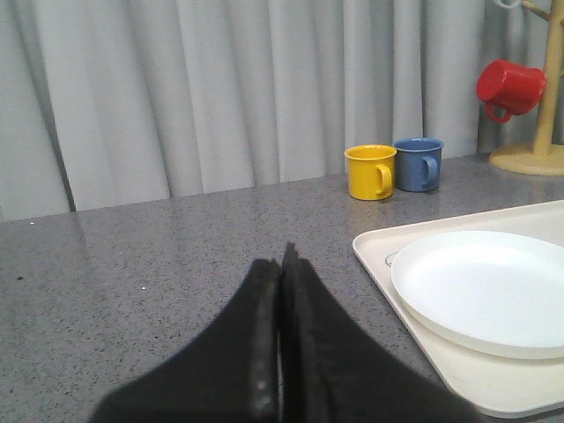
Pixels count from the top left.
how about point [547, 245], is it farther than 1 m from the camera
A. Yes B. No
B.
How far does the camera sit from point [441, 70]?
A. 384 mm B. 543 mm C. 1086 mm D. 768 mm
D.
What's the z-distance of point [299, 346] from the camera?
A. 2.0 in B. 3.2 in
B.
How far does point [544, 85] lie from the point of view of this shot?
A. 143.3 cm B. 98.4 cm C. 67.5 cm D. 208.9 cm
C.
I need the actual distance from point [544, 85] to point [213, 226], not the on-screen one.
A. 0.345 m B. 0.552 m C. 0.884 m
B.
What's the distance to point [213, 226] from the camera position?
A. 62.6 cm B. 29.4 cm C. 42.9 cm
A.
